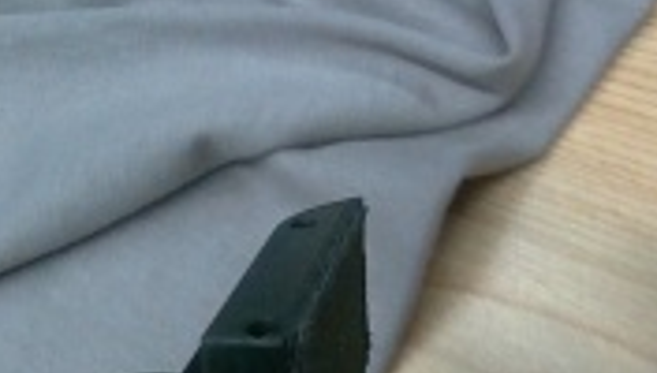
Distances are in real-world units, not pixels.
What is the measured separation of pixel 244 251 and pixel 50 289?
4.1 centimetres

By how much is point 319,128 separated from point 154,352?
0.184 ft

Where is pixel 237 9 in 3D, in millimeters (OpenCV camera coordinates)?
(-21, -43, 206)

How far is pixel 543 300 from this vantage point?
0.461 ft

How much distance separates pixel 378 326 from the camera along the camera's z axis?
0.144 meters

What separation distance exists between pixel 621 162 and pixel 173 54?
0.354 feet

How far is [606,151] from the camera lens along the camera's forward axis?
15.5cm

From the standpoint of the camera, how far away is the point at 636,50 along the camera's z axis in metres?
0.168

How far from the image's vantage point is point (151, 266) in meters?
0.169

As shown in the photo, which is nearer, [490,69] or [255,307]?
[255,307]

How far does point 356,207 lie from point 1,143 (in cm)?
11.9

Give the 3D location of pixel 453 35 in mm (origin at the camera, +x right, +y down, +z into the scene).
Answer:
(29, -34, 183)

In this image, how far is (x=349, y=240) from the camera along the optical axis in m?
0.095

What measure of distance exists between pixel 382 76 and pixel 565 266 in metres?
0.062

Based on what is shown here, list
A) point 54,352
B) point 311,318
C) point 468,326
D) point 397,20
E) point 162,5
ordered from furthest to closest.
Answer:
point 162,5 → point 397,20 → point 54,352 → point 468,326 → point 311,318

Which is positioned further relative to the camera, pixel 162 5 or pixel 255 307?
pixel 162 5

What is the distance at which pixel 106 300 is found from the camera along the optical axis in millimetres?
167

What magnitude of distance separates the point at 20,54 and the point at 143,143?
5.2 centimetres

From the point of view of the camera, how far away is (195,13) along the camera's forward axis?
207 mm

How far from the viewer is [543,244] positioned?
0.147m

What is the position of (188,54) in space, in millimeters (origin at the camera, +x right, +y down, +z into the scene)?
(-32, -31, 200)

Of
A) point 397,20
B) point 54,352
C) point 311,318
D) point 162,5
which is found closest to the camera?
point 311,318

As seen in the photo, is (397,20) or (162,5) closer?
(397,20)
